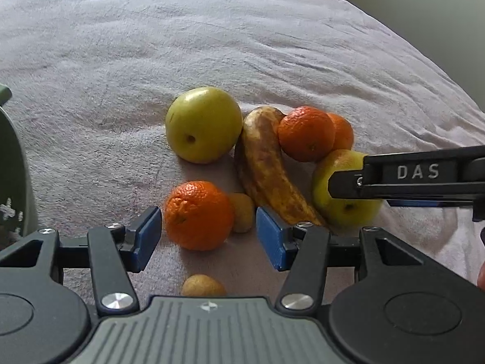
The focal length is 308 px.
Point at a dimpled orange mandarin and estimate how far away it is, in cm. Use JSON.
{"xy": [199, 214], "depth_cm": 18.0}
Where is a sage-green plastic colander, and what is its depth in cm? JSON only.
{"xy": [14, 153], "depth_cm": 14.1}
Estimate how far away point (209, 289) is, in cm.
16.0
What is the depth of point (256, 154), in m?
0.23
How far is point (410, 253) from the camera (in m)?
0.07
